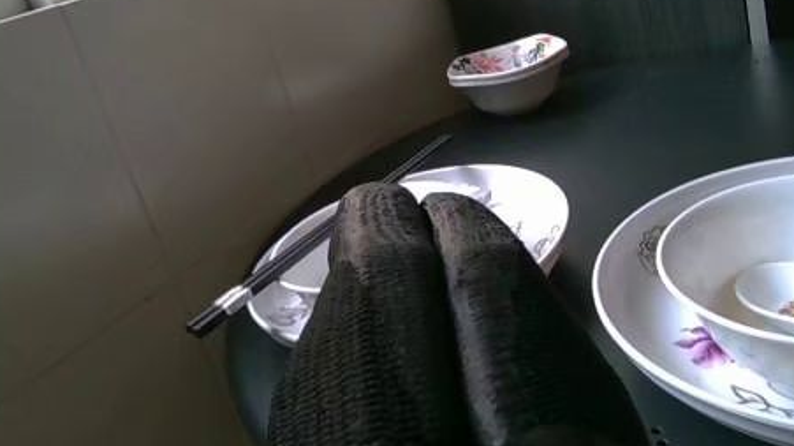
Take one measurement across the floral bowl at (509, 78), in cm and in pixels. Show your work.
True span ≈ 10.0 cm
Endpoints: (464, 92), (559, 65)
Apparent span = √((559 - 464)² + (92 - 65)²) = 99 px
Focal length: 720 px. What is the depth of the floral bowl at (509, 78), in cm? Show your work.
Depth = focal length × true span / apparent span = 720 × 10.0 / 99 = 72.7 cm
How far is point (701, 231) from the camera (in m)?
0.353
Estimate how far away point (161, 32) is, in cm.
58.4
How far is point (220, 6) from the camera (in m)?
0.640
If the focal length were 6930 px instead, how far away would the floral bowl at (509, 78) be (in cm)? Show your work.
Depth = focal length × true span / apparent span = 6930 × 10.0 / 99 = 700.0 cm
